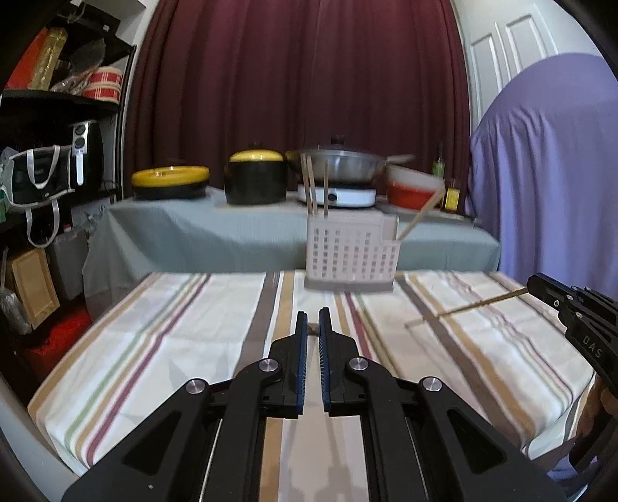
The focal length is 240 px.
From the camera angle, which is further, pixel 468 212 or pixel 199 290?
pixel 468 212

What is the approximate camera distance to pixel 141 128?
80.6 centimetres

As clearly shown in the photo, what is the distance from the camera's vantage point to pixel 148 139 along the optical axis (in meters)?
0.863

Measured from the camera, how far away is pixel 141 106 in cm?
75.3

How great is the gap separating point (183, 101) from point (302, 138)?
0.651m

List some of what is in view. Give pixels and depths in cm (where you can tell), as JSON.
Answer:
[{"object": "striped tablecloth", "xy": [173, 328], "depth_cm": 31.3}, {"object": "grey-clothed table", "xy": [192, 228], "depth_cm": 57.8}, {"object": "dark shelf", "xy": [58, 96]}, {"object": "burner", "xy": [353, 197], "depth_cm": 64.7}, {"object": "red-and-white bowl", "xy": [413, 189], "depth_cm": 67.7}, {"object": "white perforated utensil holder", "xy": [352, 251], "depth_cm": 43.9}]

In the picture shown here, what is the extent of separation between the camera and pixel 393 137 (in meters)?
0.992

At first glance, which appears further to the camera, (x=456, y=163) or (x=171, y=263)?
(x=456, y=163)

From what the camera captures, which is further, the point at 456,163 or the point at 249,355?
the point at 456,163

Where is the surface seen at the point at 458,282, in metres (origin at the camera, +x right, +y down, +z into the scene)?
(0.371, 0.055, 0.516)

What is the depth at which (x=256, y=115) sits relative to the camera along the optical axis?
36.77 inches

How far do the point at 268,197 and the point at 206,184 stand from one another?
10.06 inches

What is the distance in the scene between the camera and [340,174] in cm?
62.0

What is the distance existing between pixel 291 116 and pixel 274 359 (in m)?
1.144

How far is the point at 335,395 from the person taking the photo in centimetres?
6.7

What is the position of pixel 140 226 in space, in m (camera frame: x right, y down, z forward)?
(-0.520, -0.103, 0.577)

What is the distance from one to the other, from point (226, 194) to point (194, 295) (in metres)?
0.416

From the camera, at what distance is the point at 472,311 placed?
1.279ft
